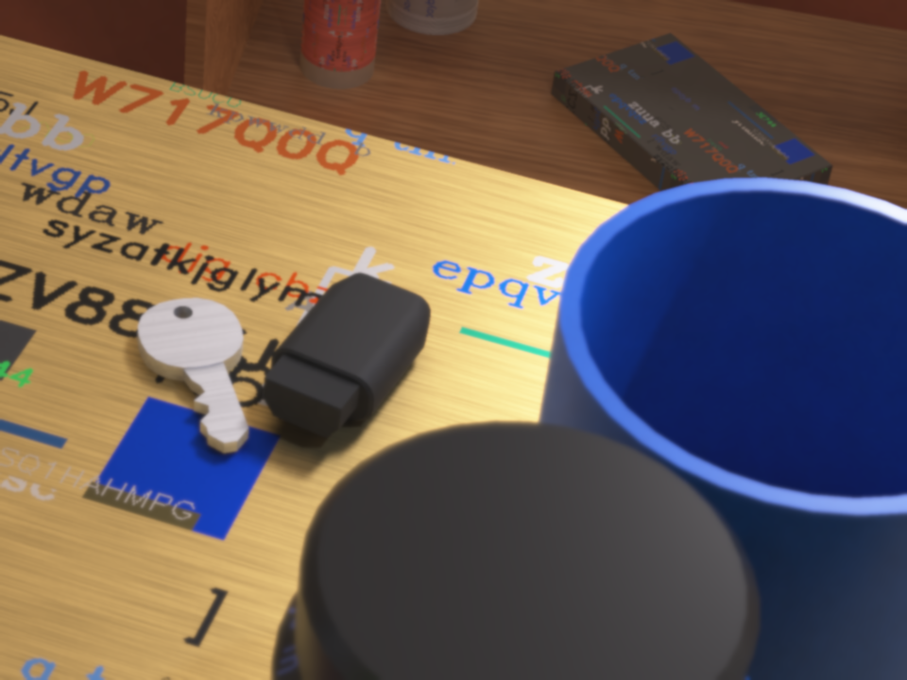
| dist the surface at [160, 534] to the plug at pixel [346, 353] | 2 inches |
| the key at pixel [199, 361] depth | 19 inches |
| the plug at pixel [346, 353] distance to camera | 18 inches |
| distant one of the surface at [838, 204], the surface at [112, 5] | the surface at [112, 5] |
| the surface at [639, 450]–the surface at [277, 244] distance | 8 inches |
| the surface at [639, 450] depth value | 13 inches |
